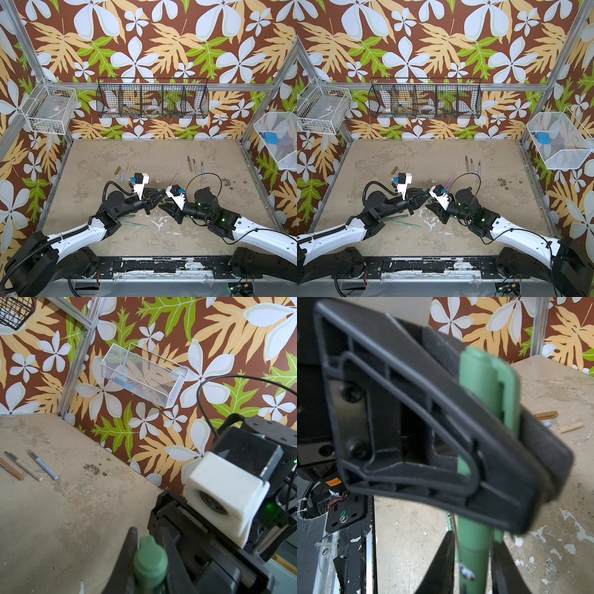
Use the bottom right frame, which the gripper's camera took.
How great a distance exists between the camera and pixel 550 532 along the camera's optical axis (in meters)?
0.242

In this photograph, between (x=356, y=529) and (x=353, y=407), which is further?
(x=356, y=529)

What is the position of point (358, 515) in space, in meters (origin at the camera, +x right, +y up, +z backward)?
(-0.163, -0.125, -0.352)

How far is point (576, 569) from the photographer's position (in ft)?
0.674

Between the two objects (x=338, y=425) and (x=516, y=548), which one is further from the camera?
(x=516, y=548)

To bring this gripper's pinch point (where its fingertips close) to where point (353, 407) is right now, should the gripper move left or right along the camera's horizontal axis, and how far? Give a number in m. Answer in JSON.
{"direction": "left", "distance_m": 0.047}

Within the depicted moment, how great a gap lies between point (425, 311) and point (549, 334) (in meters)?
0.767

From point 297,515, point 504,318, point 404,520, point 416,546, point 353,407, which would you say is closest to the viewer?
point 353,407

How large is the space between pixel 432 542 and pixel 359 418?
271 millimetres

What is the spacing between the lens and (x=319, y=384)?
0.070 meters

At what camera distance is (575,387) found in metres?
0.459

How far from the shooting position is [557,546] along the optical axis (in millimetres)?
228

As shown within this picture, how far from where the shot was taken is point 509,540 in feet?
0.829

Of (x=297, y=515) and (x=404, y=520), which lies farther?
(x=297, y=515)

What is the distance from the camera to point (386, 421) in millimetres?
70

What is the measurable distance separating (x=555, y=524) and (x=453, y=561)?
24.7cm

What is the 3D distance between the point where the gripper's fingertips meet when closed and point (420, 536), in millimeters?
234

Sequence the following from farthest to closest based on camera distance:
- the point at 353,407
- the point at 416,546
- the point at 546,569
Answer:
the point at 416,546
the point at 546,569
the point at 353,407

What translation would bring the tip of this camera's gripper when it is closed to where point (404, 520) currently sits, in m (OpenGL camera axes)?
(-0.087, -0.081, -0.235)

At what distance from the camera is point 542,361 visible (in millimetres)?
608

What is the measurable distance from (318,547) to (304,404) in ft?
1.198

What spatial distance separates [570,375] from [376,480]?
66.7cm

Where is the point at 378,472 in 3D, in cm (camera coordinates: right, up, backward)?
(-2.5, -1.0, -7.0)

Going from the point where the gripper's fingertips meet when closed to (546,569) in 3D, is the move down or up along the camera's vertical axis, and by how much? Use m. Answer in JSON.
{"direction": "down", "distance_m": 0.113}

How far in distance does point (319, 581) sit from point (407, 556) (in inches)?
5.47

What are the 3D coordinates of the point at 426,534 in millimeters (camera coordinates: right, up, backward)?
(-30, -144, -299)

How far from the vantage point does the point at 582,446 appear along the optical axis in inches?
12.66
